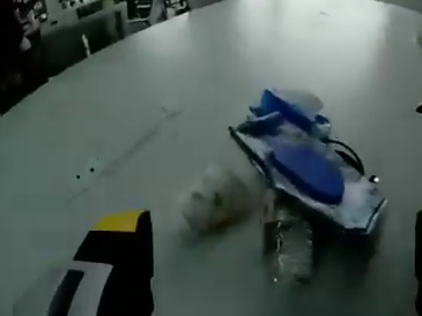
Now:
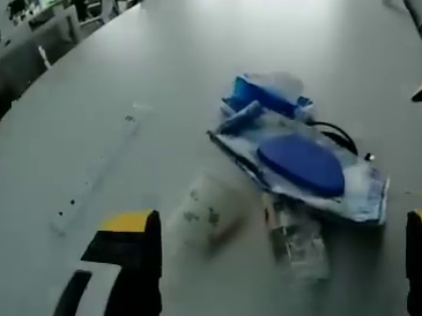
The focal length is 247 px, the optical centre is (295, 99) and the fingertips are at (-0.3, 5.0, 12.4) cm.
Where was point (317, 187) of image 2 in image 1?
[316, 192]
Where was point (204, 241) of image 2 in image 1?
[205, 222]
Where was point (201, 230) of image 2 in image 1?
[205, 210]
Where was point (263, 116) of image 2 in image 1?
[282, 126]
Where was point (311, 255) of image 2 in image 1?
[299, 251]
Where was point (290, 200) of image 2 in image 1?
[289, 197]
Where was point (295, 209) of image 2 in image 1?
[292, 207]
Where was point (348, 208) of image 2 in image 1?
[341, 215]
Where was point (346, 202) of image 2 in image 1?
[340, 209]
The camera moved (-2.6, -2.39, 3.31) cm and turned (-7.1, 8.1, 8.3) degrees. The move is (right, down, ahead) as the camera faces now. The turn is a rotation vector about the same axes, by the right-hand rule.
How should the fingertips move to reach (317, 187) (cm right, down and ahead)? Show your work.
In image 1: (316, 192)
Lens distortion: small
With the camera's turn undone = (316, 192) rotated by (7.1, -8.1, -8.3) degrees = (291, 157)
Shift in y = 157 − 187 = -30 px
Pixels from centre = 157 − 99 = 58 px
Depth = (focal length × move down − pixels from centre × move ahead) / shift = (247 × (-2.39) − 58 × 3.31) / (-30) = (-590.33 − 191.98) / (-30) = -782.31 / (-30) = 26.1 cm
Right of the camera ≈ 2.5 cm
Down from the camera ≈ 9.8 cm
Offset = (right, down, depth) − fingertips = (2.5, 9.8, 26.1) − (-0.3, 5.0, 12.4) = (2.8, 4.8, 13.7) cm
Between the fingers? no
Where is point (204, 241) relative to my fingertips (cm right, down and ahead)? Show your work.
In image 1: (205, 222)
Lens distortion: too large to triangulate
Depth by eye ≈ 22.7 cm
Right of the camera ≈ -10.1 cm
Down from the camera ≈ 15.8 cm
Offset = (right, down, depth) − fingertips = (-10.1, 15.8, 22.7) − (-0.3, 5.0, 12.4) = (-9.8, 10.8, 10.3) cm
Between the fingers? no
